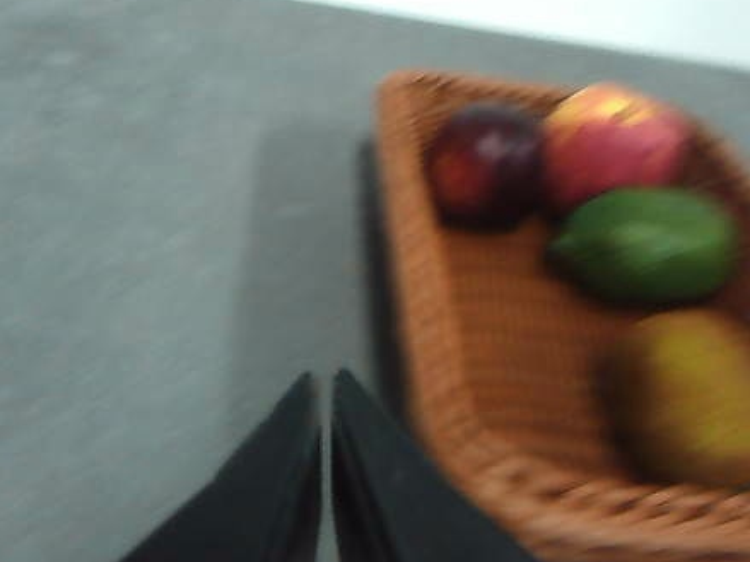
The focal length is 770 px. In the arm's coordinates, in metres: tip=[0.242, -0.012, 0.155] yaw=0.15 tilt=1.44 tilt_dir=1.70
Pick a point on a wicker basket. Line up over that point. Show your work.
Wicker basket: pixel (487, 361)
Where the gripper would land: below the picture
Error right in the picture: about 0.083 m
Error up in the picture: about 0.163 m
Picture right, in the arm's axes = (cos(yaw), sin(yaw)) = (cos(0.15), sin(0.15)) = (0.989, 0.149)
Picture up, in the arm's axes = (-sin(yaw), cos(yaw)) = (-0.149, 0.989)
Move = error right * picture right + error up * picture up = 0.083 * (0.989, 0.149) + 0.163 * (-0.149, 0.989) = (0.058, 0.174) m
New position = tip + move = (0.242, -0.012) + (0.058, 0.174) = (0.300, 0.162) m
Distance to move = sqrt(0.058^2 + 0.174^2) = 0.183 m
Already lined up (within 0.02 m)? 0.183 >= 0.02, so no
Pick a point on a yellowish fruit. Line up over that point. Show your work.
Yellowish fruit: pixel (703, 398)
Where the gripper would land: below the picture
Error right in the picture: about 0.140 m
Error up in the picture: about 0.109 m
Picture right, in the arm's axes = (cos(yaw), sin(yaw)) = (cos(0.15), sin(0.15)) = (0.989, 0.149)
Picture up, in the arm's axes = (-sin(yaw), cos(yaw)) = (-0.149, 0.989)
Move = error right * picture right + error up * picture up = 0.140 * (0.989, 0.149) + 0.109 * (-0.149, 0.989) = (0.122, 0.129) m
New position = tip + move = (0.242, -0.012) + (0.122, 0.129) = (0.364, 0.117) m
Distance to move = sqrt(0.122^2 + 0.129^2) = 0.178 m
Already lined up (within 0.02 m)? 0.178 >= 0.02, so no
